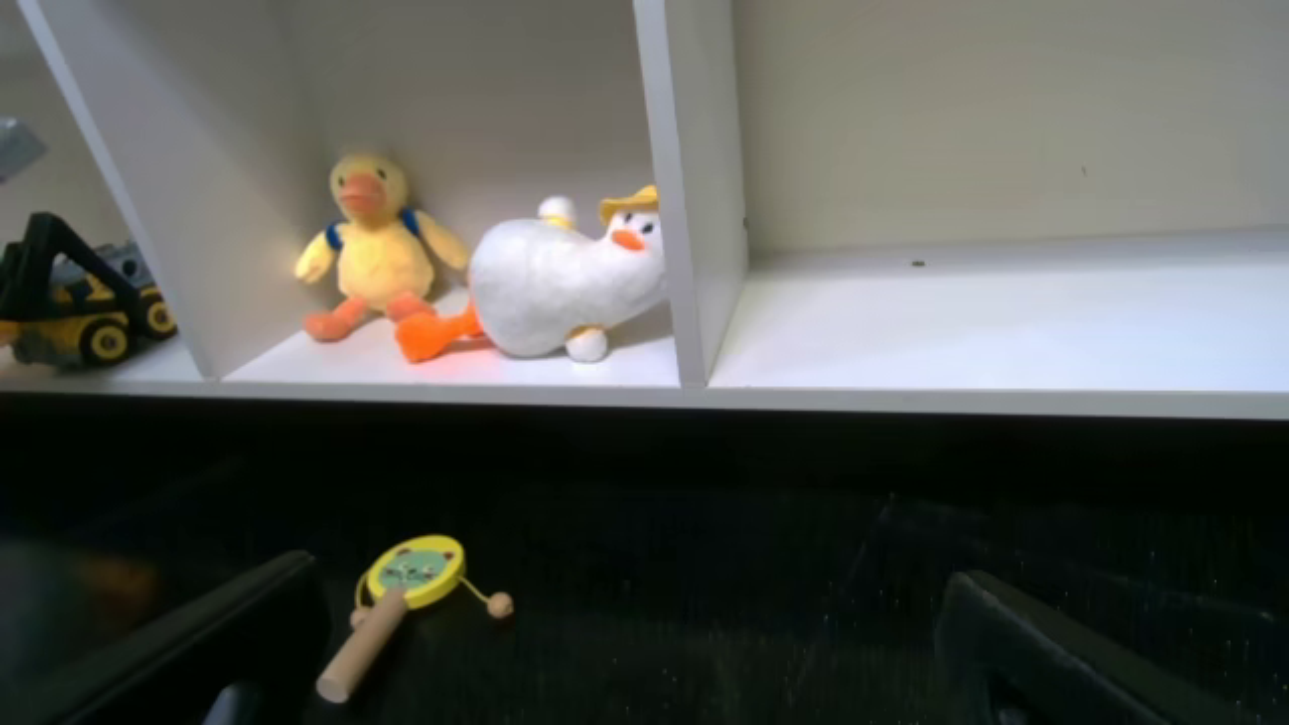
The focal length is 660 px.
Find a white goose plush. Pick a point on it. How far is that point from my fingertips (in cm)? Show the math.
Where the fingertips would meet: at (643, 571), depth ~ 9.9 cm
White goose plush: at (560, 284), depth ~ 34.7 cm
Ahead = object depth - fingertip depth = 34.7 - 9.9 = 24.8 cm
Right of the fingertips ~ -4.2 cm
Down from the fingertips ~ -7.5 cm
Distance = sqrt(ahead**2 + right**2 + down**2) = sqrt(24.8**2 + (-4.2)**2 + (-7.5)**2) = 26.2 cm
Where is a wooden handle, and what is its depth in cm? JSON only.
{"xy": [343, 675], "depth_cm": 28.7}
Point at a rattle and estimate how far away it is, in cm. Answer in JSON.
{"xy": [413, 574], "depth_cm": 34.5}
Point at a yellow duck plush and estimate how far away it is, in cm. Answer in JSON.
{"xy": [373, 240], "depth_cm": 45.6}
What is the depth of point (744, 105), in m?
0.445
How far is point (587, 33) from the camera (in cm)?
42.9
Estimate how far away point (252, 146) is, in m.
0.439
